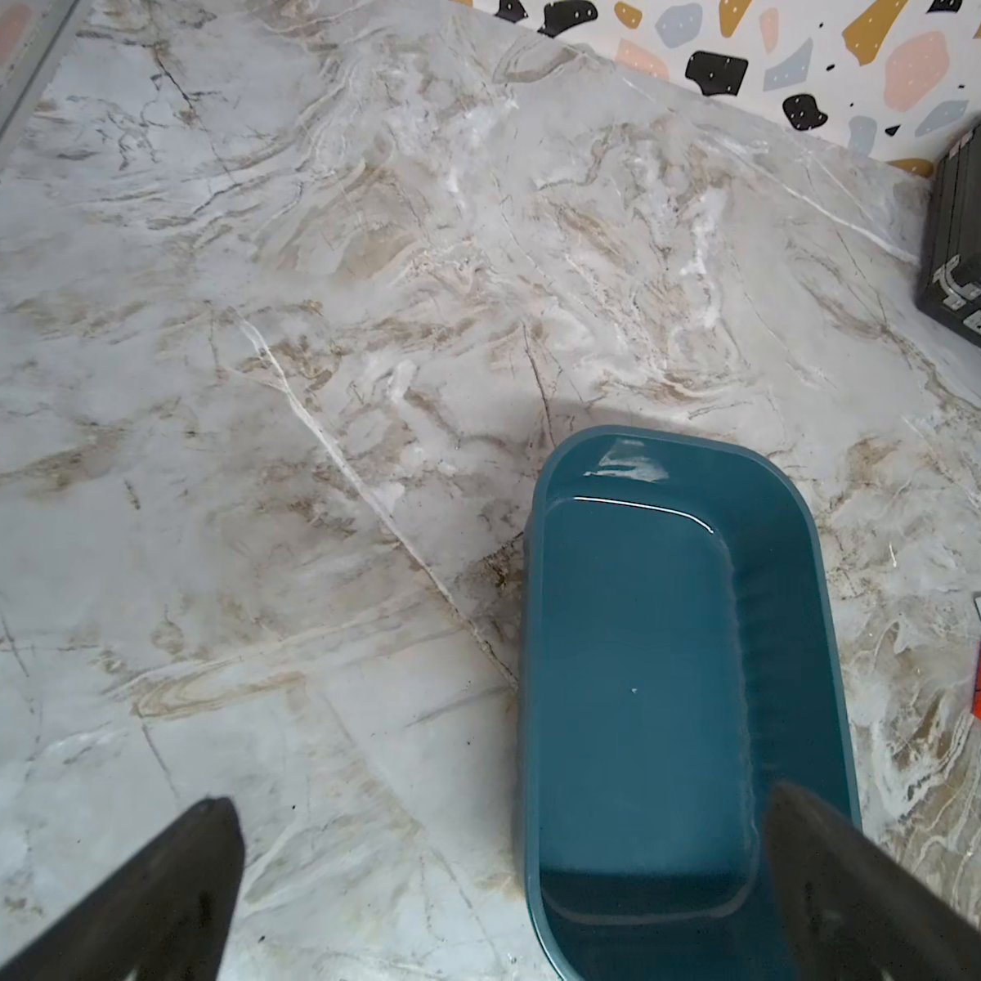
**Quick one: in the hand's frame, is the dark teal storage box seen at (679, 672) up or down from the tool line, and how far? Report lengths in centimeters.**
down 14.2 centimeters

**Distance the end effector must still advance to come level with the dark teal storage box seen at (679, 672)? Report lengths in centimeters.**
around 18.5 centimeters

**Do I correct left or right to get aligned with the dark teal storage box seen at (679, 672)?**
right

